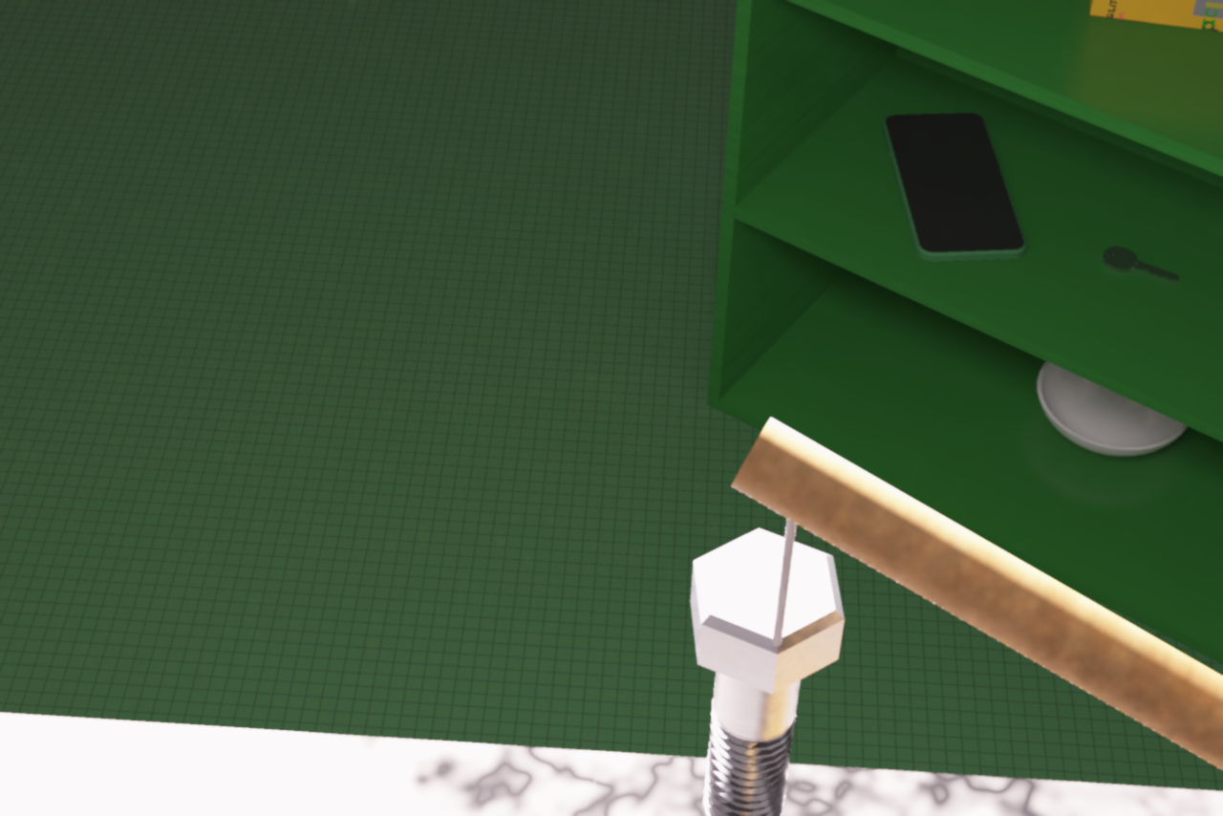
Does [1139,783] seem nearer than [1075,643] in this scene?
No

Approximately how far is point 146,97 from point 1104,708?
0.987 metres

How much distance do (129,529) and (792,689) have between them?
3.786 feet

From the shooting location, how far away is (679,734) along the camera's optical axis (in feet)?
4.424

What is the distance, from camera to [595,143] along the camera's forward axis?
5.875ft

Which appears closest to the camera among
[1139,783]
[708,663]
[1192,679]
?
[1192,679]

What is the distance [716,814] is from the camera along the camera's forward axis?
0.401 metres

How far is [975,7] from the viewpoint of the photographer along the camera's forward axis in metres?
1.267

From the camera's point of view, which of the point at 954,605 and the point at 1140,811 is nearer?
the point at 954,605

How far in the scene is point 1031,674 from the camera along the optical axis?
1390 mm

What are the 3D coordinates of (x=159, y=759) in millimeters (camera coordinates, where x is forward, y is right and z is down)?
(586, -128, 100)

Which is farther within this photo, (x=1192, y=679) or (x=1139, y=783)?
(x=1139, y=783)

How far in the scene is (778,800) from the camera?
0.400 metres

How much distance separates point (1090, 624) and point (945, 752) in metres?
1.058

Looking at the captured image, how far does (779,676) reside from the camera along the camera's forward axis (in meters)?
0.356

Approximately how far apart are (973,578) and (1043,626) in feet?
0.042

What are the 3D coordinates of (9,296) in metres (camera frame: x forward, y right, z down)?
(1.635, -0.478, -0.088)

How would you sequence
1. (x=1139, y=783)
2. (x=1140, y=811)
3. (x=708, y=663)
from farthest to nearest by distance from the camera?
(x=1139, y=783) > (x=1140, y=811) > (x=708, y=663)

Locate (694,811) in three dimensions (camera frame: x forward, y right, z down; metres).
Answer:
(0.577, 0.023, 0.113)

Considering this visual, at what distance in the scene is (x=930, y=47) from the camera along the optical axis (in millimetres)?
1241

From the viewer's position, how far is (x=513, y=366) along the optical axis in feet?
5.219

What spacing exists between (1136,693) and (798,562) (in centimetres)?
7.2
